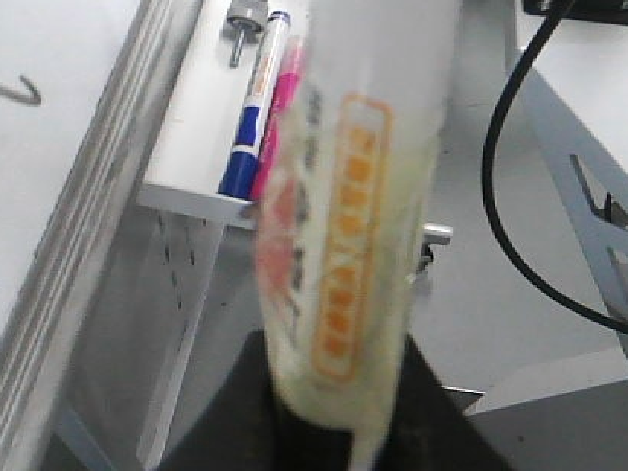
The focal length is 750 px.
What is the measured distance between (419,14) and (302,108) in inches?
0.58

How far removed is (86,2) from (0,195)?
0.071m

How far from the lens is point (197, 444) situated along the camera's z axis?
8.2 centimetres

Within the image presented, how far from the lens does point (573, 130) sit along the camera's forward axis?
416 mm

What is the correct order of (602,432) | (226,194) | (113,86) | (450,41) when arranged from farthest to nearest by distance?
1. (602,432)
2. (226,194)
3. (113,86)
4. (450,41)

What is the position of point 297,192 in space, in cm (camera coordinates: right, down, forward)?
(-0.2, -0.4, 7.6)

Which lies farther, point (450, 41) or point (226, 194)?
point (226, 194)

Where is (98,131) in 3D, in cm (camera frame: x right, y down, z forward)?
(-6.6, -3.2, 22.9)

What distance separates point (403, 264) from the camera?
0.077 meters

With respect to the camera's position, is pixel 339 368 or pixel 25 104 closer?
pixel 339 368

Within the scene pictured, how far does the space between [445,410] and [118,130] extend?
0.167 meters

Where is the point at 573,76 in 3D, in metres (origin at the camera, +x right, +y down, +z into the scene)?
(0.144, -0.088, 0.410)

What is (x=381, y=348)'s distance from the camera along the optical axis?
81 mm

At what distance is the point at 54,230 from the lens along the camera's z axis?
8.43 inches

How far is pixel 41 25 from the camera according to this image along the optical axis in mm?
225

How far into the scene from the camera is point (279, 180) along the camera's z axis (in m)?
0.082

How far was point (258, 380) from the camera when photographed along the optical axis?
95mm

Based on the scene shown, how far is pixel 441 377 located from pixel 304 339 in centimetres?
115.5

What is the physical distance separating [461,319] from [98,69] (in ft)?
3.514

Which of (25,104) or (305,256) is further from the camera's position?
(25,104)

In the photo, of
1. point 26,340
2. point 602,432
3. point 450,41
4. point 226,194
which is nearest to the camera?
point 450,41

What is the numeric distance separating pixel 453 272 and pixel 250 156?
36.22 inches

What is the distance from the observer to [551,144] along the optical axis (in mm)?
443
